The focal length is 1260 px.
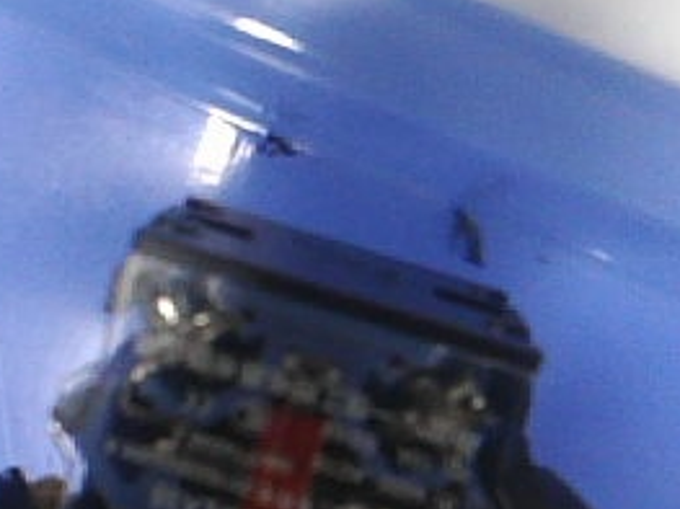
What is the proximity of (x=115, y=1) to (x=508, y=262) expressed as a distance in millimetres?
64

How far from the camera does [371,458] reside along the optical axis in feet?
0.356

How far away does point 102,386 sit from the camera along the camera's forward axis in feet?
0.361

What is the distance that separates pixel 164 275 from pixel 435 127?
0.147ft

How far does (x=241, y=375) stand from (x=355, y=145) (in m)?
0.061

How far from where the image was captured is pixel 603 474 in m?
0.178

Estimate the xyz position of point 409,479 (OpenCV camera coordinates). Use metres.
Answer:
(0.006, 0.019, 0.109)

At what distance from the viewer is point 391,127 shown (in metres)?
0.145

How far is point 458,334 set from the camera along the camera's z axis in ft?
0.361

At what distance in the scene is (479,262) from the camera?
0.172 m

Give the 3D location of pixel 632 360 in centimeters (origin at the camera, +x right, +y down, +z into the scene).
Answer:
(3.9, 1.4, 17.5)

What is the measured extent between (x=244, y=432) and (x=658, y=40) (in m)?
0.091

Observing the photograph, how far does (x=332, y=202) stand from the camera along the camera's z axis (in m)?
0.170

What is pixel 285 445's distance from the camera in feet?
0.355

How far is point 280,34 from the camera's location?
140 millimetres

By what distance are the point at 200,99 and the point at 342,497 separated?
0.075 metres

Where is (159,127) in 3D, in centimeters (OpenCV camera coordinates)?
(-2.4, -1.7, 16.9)
